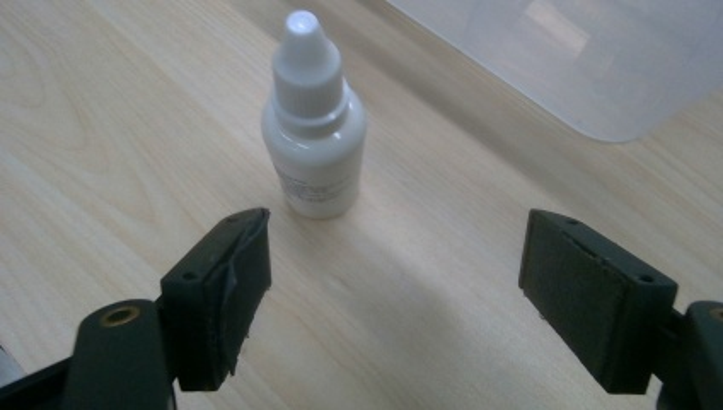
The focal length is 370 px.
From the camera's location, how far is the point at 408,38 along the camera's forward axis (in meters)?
0.183

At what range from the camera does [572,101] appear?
175 mm

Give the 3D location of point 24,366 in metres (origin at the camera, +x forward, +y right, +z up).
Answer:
(0.128, -0.116, -0.056)

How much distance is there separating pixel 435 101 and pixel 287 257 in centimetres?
9.7

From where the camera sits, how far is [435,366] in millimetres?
135

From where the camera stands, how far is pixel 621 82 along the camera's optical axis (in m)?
0.180

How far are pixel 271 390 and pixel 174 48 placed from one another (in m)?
0.156

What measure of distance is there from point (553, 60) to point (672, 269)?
108mm

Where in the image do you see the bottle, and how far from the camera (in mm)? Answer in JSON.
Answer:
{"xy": [314, 128], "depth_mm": 94}

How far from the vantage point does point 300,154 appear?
0.101 m

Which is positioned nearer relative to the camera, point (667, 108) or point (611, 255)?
point (611, 255)

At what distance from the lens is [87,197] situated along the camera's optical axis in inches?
5.85

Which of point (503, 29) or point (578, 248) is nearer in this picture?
point (578, 248)

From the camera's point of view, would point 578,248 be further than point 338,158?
No

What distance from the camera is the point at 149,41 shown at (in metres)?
0.174

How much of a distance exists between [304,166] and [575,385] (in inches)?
4.95

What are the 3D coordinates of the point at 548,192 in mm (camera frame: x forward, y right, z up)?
(160, 81, 5)

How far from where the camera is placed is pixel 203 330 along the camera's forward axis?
63mm
